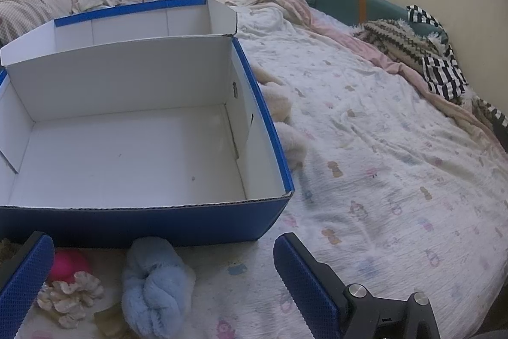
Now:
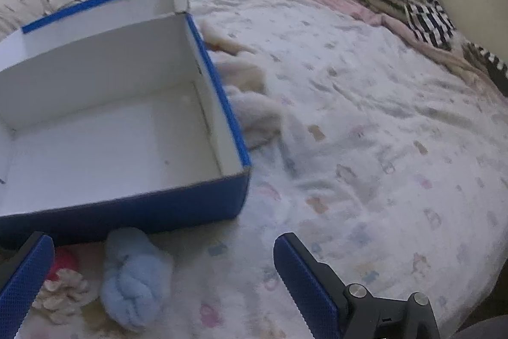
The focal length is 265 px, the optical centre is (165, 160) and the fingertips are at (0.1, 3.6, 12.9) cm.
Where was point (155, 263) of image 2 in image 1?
[180, 276]
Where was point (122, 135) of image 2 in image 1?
[150, 145]
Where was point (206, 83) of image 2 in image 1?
[245, 108]
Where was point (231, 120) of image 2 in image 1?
[277, 146]
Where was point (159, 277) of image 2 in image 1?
[183, 291]
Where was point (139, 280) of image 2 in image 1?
[166, 291]
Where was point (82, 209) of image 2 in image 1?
[109, 213]
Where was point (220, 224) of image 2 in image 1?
[241, 245]
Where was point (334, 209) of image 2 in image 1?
[346, 241]
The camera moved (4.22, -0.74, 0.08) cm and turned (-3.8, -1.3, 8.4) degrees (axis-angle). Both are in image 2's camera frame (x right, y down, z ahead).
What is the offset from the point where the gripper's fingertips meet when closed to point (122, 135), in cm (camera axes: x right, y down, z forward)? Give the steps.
Same point in image 1: (150, 145)
Lens distortion: small
With the camera's turn undone = (150, 145) rotated by (3.8, 1.3, -8.4) degrees = (153, 129)
Parallax in x = 153 − 122 = 31 px
Pixels from centre = 153 − 165 = -12 px
Depth = (focal length × move right − pixels from centre × move ahead) / parallax = (265 × 4.22 − (-12) × 0.08) / 31 = (1118.3 − (-0.96)) / 31 = 1119.26 / 31 = 36.1 cm
Right of the camera = (x − centre x) × depth / focal length = (122 − 165) × 36.1 / 265 = -5.9 cm
Down from the camera = (y − centre y) × depth / focal length = (135 − 160) × 36.1 / 265 = -3.4 cm
Offset = (right, down, depth) − fingertips = (-5.9, -3.4, 36.1) − (0.1, 3.6, 12.9) = (-6.0, -7.0, 23.2) cm
Between the fingers? no
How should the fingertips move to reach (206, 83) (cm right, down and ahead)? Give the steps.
Same point in image 1: (245, 108)
Lens distortion: small
With the camera's turn undone = (245, 108) rotated by (3.8, 1.3, -8.4) degrees = (243, 77)
Parallax in x = 243 − 206 = 37 px
Pixels from centre = 243 − 165 = 78 px
Depth = (focal length × move right − pixels from centre × move ahead) / parallax = (265 × 4.22 − 78 × 0.08) / 37 = (1118.3 − 6.24) / 37 = 1112.06 / 37 = 30.1 cm
Right of the camera ≈ 4.8 cm
Down from the camera ≈ -9.0 cm
Offset = (right, down, depth) − fingertips = (4.8, -9.0, 30.1) − (0.1, 3.6, 12.9) = (4.7, -12.6, 17.2) cm
Between the fingers? no
